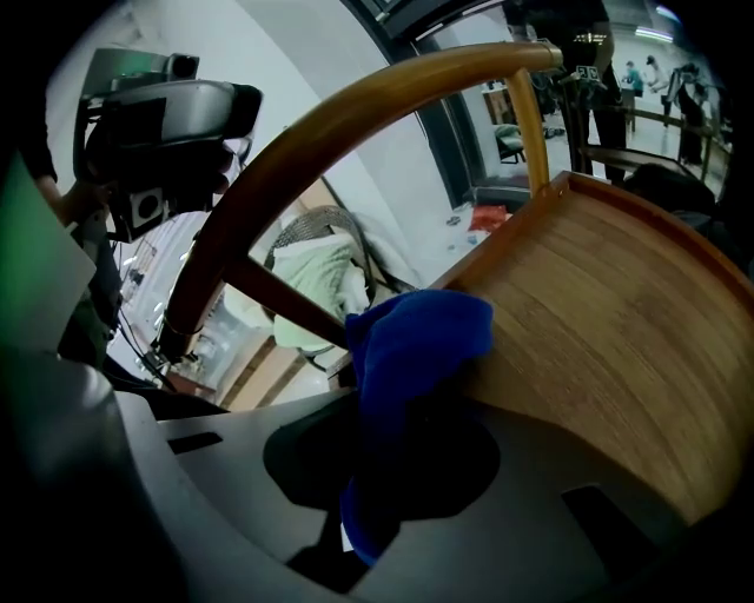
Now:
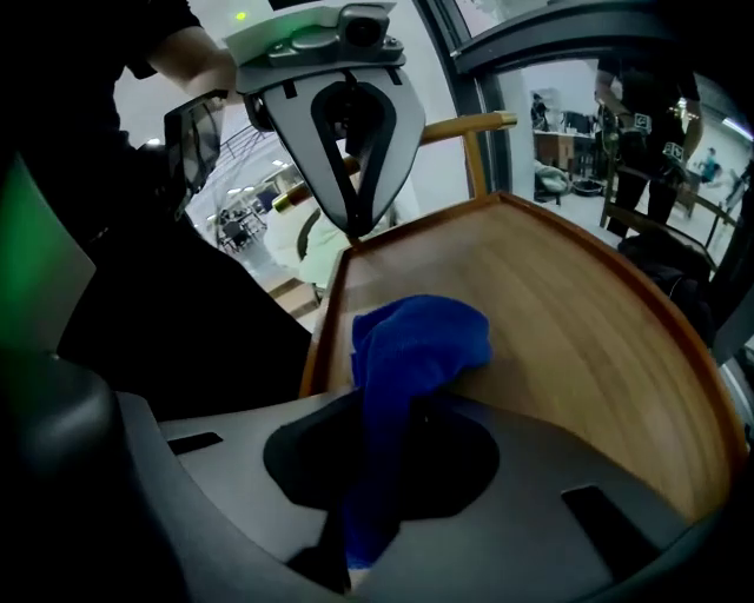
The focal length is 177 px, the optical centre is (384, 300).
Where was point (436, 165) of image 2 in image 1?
[398, 155]
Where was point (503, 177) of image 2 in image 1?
[472, 148]
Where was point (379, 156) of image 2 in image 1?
moved
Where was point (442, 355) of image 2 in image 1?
on the gripper
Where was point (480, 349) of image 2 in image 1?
on the gripper
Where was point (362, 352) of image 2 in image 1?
on the gripper
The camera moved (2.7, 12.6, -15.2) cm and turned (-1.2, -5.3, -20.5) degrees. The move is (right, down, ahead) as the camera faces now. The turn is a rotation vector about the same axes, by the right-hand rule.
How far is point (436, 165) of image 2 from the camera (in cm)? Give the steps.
In image 1: (398, 155)
Lens distortion: too large to triangulate
Depth by eye ≈ 55.8 cm
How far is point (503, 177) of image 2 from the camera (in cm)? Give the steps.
In image 1: (472, 148)
Lens distortion: too large to triangulate
Depth by eye ≈ 61.6 cm
